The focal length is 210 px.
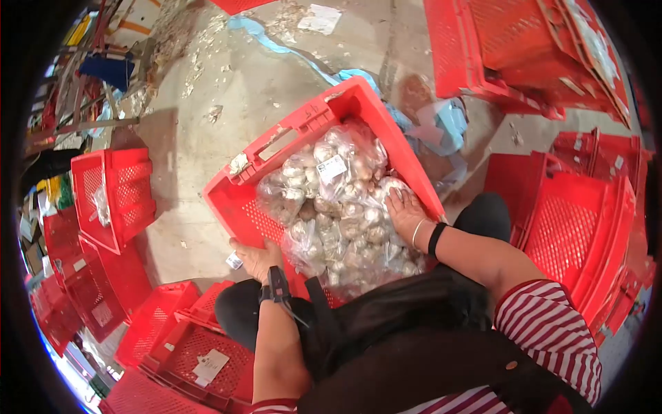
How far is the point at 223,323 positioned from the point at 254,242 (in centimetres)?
21.4

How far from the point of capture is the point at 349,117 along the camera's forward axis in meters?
0.572

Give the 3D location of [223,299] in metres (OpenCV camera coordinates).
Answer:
(-0.256, 0.201, 0.387)

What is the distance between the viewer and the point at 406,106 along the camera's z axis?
0.635 m

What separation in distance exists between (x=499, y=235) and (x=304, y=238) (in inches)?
20.57

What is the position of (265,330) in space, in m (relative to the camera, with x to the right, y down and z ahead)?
(-0.130, 0.215, 0.312)

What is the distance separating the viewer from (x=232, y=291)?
407mm

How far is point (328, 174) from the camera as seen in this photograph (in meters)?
0.475

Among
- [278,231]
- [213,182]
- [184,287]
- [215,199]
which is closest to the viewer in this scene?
[213,182]

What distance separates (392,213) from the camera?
1.655 ft

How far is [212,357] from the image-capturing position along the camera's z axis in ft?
1.508

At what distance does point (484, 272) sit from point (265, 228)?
0.519m

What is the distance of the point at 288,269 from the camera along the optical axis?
0.551m

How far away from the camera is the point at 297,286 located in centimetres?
53.7

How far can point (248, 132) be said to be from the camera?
0.651 metres

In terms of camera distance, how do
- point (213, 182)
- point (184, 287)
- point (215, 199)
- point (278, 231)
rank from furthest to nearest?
point (184, 287) > point (278, 231) > point (215, 199) > point (213, 182)

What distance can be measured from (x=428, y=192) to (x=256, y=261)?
0.388 m

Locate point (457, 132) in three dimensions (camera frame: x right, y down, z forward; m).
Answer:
(0.398, -0.257, 0.596)

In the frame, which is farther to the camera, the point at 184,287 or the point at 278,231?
the point at 184,287

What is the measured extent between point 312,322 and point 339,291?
250mm

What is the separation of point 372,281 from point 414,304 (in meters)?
0.240

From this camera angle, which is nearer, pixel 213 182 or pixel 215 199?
pixel 213 182
